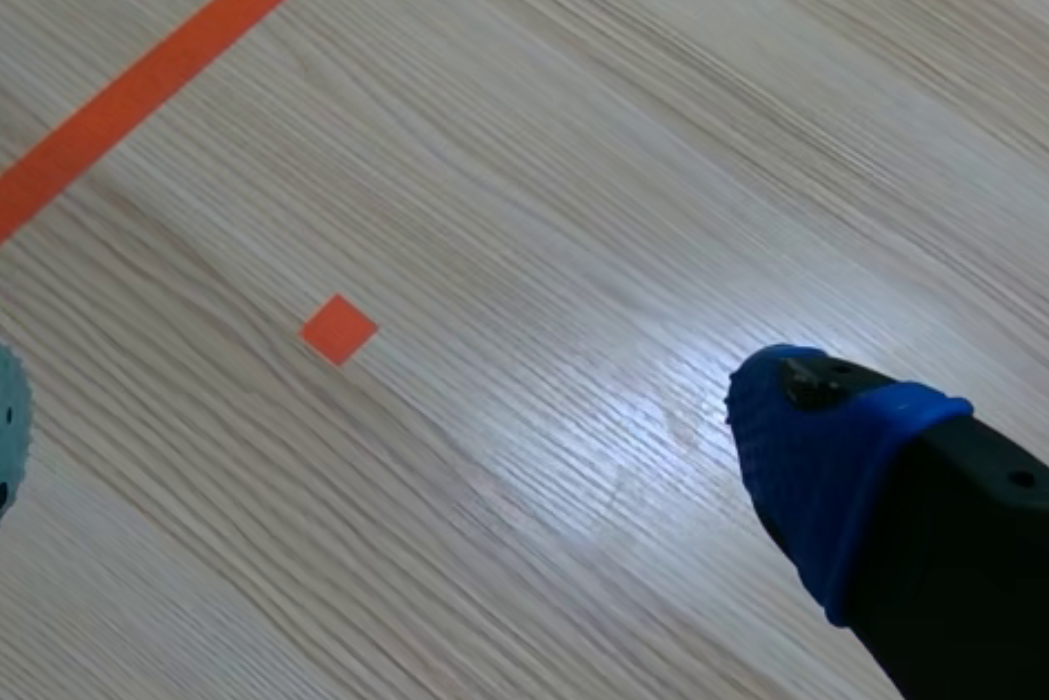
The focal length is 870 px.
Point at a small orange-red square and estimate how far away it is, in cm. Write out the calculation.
Location: (341, 325)
Edge pixels: (318, 350), (357, 311)
Size in the image = √((357 - 318)² + (350 - 311)²) = 55 px
Real size ≈ 1.9 cm
Distance = focal length · real size / size in the image = 870 · 1.9 / 55 = 30.1 cm
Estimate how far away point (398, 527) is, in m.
0.282
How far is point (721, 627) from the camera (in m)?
0.288
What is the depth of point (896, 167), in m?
0.364
